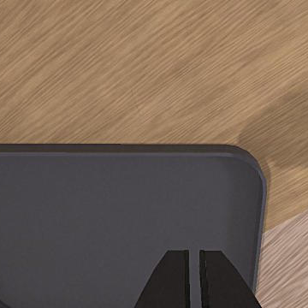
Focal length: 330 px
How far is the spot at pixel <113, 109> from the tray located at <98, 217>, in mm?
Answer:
Close to 105 millimetres.
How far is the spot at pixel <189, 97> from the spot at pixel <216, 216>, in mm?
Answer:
Close to 113 millimetres.
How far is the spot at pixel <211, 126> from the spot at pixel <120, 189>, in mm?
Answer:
Close to 98 millimetres.
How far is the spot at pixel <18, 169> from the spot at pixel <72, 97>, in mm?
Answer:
Close to 84 millimetres.
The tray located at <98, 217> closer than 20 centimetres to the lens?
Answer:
no
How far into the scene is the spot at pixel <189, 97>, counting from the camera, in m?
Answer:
It's 0.258 metres away.
